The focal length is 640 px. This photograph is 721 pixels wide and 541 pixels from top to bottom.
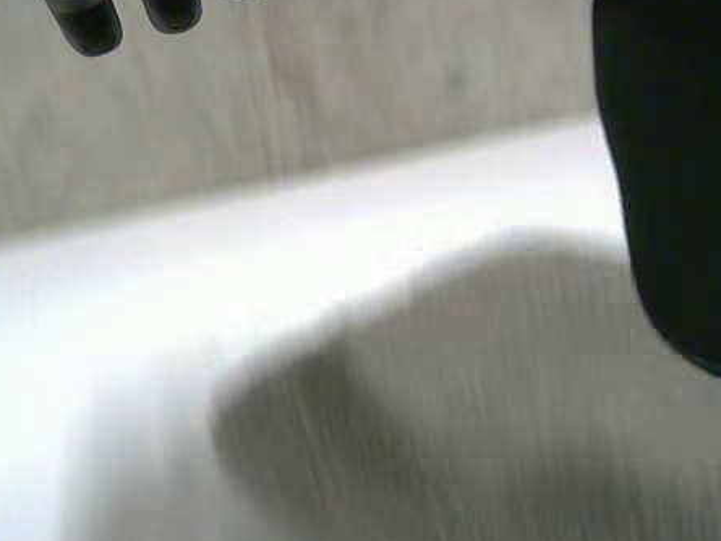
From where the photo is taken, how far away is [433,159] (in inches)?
26.63

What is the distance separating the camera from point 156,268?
489mm

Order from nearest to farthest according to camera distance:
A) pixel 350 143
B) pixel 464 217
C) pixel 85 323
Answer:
pixel 85 323, pixel 464 217, pixel 350 143

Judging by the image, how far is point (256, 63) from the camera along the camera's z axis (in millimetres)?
608

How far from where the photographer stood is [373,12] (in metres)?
0.630

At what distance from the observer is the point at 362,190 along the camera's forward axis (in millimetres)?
609

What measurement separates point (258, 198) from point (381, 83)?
0.180 metres

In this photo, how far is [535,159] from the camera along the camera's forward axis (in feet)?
2.149

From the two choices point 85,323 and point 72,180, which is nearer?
point 85,323

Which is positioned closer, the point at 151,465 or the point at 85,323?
the point at 151,465

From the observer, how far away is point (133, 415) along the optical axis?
0.333 m

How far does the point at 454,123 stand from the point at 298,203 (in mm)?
223

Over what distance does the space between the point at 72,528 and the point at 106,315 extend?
0.567 ft

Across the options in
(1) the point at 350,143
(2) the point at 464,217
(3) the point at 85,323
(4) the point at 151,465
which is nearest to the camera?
(4) the point at 151,465

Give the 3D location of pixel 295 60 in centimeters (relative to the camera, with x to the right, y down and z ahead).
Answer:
(-6.4, -20.8, 62.0)

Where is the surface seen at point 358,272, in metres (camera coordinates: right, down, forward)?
(-0.001, 0.001, 0.453)

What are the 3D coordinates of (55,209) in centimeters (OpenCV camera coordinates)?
(-28.2, -5.7, 59.0)

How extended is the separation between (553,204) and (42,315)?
408 mm

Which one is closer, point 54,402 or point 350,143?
point 54,402

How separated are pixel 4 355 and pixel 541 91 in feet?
1.991

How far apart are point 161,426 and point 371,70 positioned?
0.448 meters

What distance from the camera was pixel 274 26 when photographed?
60.1 centimetres

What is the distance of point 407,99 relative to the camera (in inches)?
26.59
